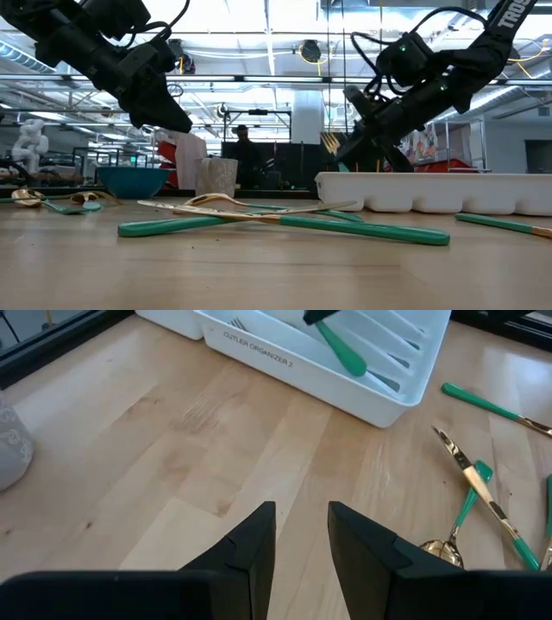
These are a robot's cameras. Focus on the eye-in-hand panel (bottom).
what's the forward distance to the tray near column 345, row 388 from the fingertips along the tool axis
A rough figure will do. 213 millimetres
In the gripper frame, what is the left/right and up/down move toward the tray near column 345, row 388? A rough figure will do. right: 60 millimetres and up: 34 millimetres
